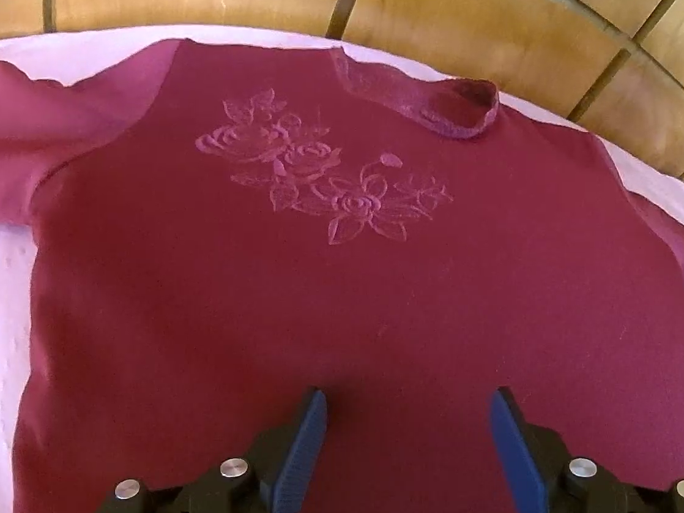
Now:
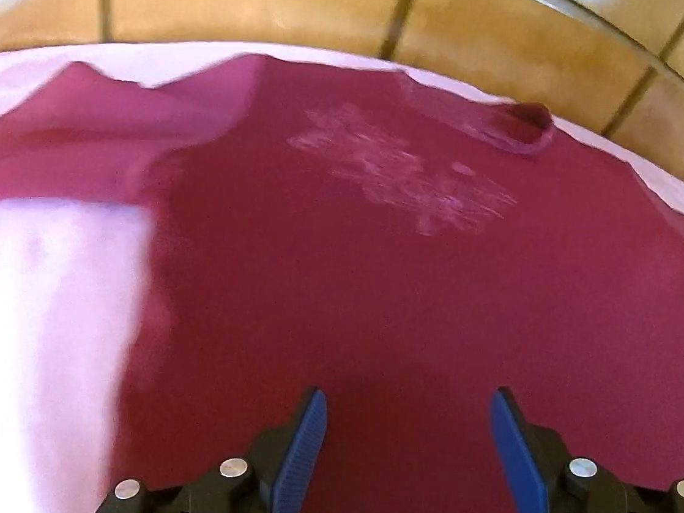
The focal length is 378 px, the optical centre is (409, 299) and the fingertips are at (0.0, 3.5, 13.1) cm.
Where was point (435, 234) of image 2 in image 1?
[347, 239]
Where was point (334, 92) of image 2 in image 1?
[256, 77]
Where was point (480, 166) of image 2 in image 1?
[415, 156]
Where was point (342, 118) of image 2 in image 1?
[261, 108]
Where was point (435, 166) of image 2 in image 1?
[361, 158]
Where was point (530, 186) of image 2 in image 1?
[472, 176]
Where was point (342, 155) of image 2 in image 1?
[249, 154]
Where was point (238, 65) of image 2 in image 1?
[155, 53]
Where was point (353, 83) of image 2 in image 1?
[280, 65]
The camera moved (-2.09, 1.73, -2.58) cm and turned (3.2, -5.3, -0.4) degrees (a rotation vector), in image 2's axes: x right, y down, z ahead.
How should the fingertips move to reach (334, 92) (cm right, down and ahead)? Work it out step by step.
Match in image 1: (256, 77)
Lens distortion: too large to triangulate
Depth ≈ 22.6 cm
Right of the camera ≈ -5.1 cm
Down from the camera ≈ -14.1 cm
From the fingertips = (right, down, depth) - fingertips = (-5.1, -14.1, 22.6) - (0.0, 3.5, 13.1) = (-5.1, -17.6, 9.5) cm
Between the fingers? no
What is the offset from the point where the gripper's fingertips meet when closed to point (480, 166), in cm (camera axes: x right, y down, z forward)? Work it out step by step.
Match in image 1: (415, 156)
Lens distortion: too large to triangulate
Depth ≈ 22.9 cm
Right of the camera ≈ 4.5 cm
Down from the camera ≈ -8.5 cm
From the fingertips = (right, down, depth) - fingertips = (4.5, -8.5, 22.9) - (0.0, 3.5, 13.1) = (4.5, -12.0, 9.8) cm
Between the fingers? no
